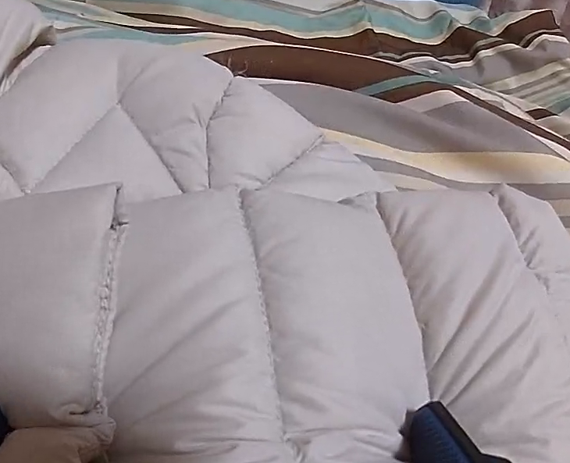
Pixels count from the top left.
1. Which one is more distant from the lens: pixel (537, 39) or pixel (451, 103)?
pixel (537, 39)
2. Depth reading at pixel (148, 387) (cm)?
9.4 centimetres
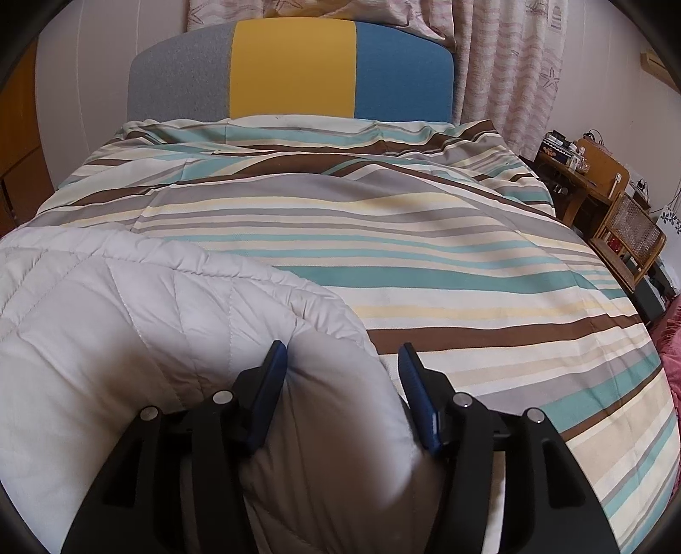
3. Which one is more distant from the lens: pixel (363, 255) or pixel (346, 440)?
pixel (363, 255)
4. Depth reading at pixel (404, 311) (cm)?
16.2 centimetres
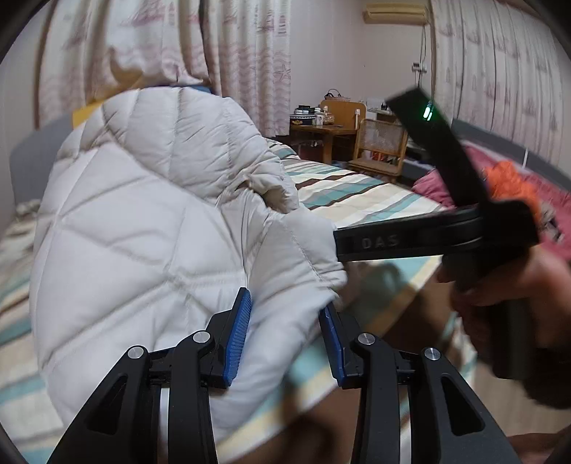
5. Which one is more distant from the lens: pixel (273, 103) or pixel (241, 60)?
pixel (273, 103)
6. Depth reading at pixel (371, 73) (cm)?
210.1 centimetres
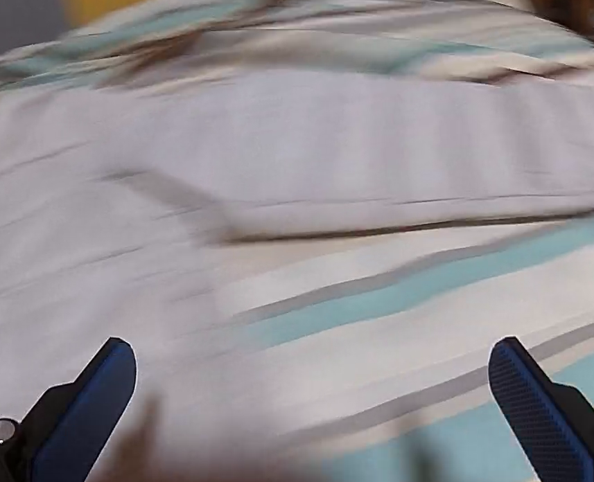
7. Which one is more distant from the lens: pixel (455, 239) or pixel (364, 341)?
pixel (455, 239)
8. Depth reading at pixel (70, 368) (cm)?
19.2 centimetres
